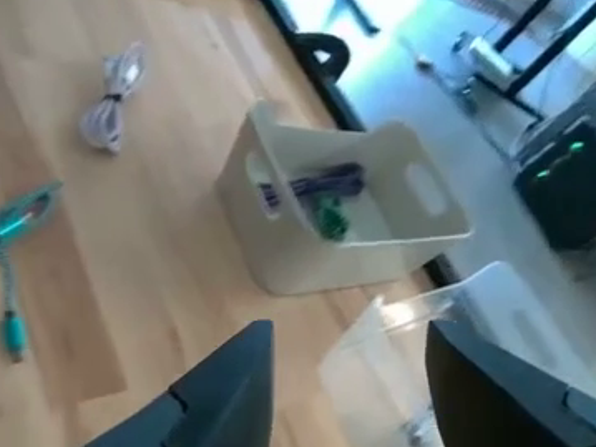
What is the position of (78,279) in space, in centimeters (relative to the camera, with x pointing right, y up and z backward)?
(-13.7, -3.6, -33.8)

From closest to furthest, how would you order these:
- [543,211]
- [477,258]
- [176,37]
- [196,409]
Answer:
[196,409] < [176,37] < [477,258] < [543,211]

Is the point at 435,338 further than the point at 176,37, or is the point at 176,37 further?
the point at 176,37

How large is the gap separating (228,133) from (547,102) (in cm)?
351.5

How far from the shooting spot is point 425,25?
3742 millimetres

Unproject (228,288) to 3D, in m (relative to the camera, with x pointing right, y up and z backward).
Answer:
(-0.051, -0.048, -0.396)

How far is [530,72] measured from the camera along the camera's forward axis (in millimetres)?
3373

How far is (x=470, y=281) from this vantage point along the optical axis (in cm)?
46.9

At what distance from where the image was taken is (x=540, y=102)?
3.540 meters

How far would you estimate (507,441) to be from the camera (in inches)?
2.77

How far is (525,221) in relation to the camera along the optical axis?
9.174ft

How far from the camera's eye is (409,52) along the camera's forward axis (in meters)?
3.338

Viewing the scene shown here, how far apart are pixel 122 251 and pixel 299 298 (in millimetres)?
141

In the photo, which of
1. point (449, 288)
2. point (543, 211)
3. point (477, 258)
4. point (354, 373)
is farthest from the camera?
point (543, 211)

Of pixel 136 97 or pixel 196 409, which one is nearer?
pixel 196 409

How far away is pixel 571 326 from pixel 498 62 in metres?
1.902

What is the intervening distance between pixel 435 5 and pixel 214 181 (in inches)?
161.23

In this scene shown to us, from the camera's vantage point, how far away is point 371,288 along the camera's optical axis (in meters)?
0.478

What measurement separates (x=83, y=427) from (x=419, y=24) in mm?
3817

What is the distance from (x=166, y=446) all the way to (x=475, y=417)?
4.7cm

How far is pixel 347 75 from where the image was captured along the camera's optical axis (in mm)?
2669

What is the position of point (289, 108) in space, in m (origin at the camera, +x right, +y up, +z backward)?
(-0.009, 0.123, -0.589)

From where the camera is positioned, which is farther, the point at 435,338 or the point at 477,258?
the point at 477,258
